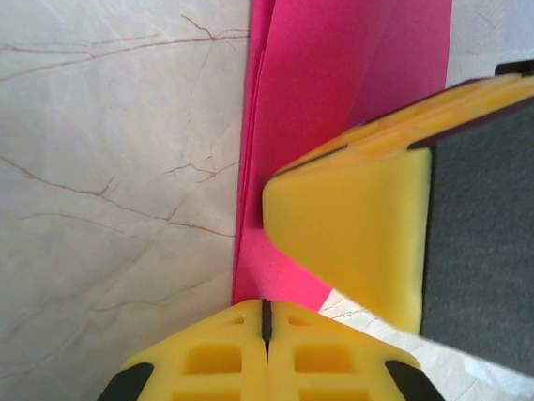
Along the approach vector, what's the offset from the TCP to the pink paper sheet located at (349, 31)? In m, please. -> 0.045
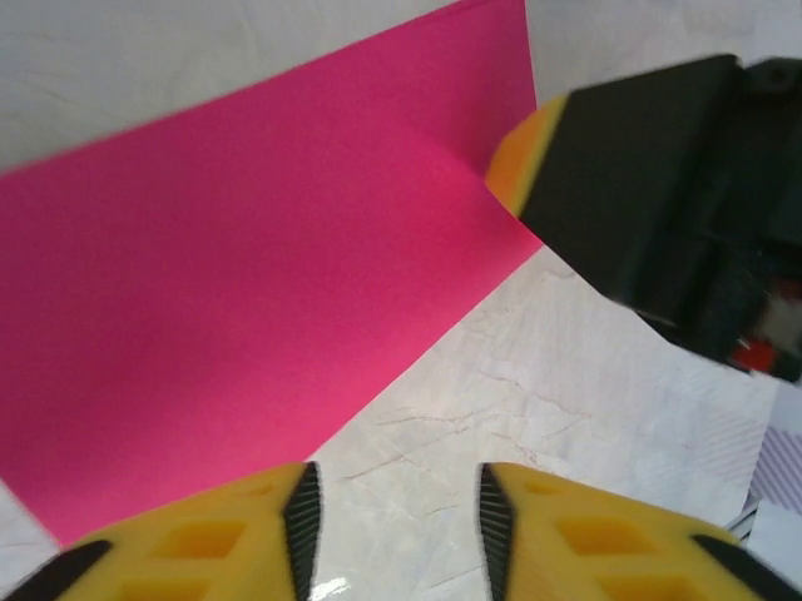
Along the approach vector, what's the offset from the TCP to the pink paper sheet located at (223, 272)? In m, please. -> 0.047
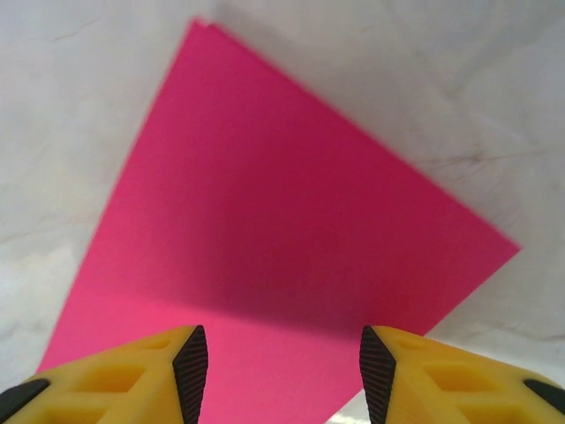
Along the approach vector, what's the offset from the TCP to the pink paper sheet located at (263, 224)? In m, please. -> 0.020
